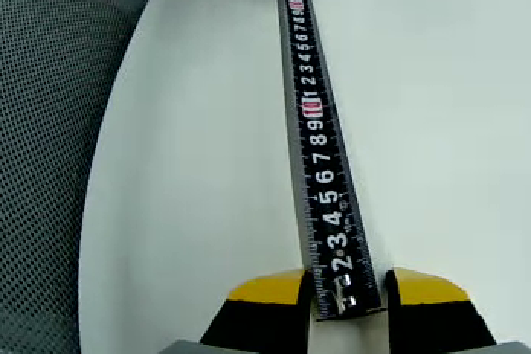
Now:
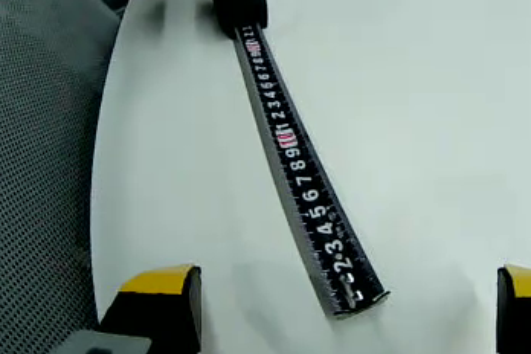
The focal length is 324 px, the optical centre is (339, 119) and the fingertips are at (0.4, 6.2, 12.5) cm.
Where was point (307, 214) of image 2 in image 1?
[316, 198]
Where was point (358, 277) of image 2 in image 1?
[355, 281]
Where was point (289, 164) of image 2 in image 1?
[308, 137]
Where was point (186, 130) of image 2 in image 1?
[211, 83]
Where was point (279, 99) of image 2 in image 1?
[313, 64]
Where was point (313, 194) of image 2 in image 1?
[328, 176]
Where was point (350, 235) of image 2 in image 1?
[357, 231]
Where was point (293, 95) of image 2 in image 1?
[329, 62]
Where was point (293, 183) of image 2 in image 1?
[309, 160]
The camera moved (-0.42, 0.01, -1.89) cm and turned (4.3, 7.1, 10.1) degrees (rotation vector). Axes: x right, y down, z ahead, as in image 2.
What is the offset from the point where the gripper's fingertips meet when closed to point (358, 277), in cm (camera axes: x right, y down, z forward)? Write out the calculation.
Match in image 1: (355, 281)
Lens distortion: too large to triangulate
Depth by eye ≈ 12.9 cm
Right of the camera ≈ 0.8 cm
Down from the camera ≈ 6.9 cm
Offset = (right, down, depth) - fingertips = (0.8, 6.9, 12.9) - (0.4, 6.2, 12.5) = (0.4, 0.7, 0.4) cm
Between the fingers? yes
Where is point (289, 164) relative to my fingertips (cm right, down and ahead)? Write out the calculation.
Match in image 1: (308, 137)
Lens distortion: small
With the camera's turn undone = (308, 137) rotated by (-4.3, -7.1, -10.1) degrees = (273, 171)
Parallax in x = 273 - 289 = -16 px
Pixels from centre = 273 - 339 = -66 px
Depth = (focal length * move right - pixels from centre * move ahead) / parallax = (324 * (-0.42) - (-66) * (-1.89)) / (-16) = (-136.08 - 124.74) / (-16) = -260.82 / (-16) = 16.3 cm
Right of the camera = (x - centre x) * depth / focal length = (289 - 339) * 16.3 / 324 = -2.5 cm
Down from the camera = (y - centre y) * depth / focal length = (164 - 119) * 16.3 / 324 = 2.3 cm
Offset = (right, down, depth) - fingertips = (-2.5, 2.3, 16.3) - (0.4, 6.2, 12.5) = (-2.9, -3.9, 3.8) cm
Between the fingers? no
